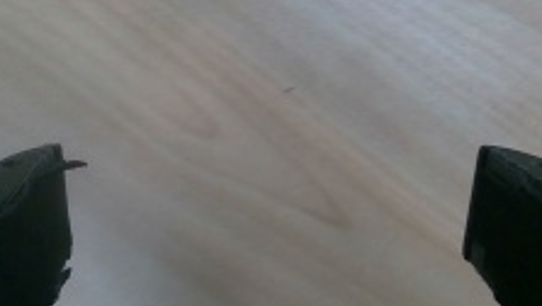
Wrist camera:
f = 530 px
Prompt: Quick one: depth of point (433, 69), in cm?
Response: That's 16.2 cm.

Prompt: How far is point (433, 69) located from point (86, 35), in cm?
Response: Approximately 10.3 cm.

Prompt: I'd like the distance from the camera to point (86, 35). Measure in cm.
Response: It's roughly 14.9 cm from the lens.

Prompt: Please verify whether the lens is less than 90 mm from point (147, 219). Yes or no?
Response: no

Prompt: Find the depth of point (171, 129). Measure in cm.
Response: The depth is 15.6 cm.

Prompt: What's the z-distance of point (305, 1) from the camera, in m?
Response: Roughly 0.154 m from the viewpoint.

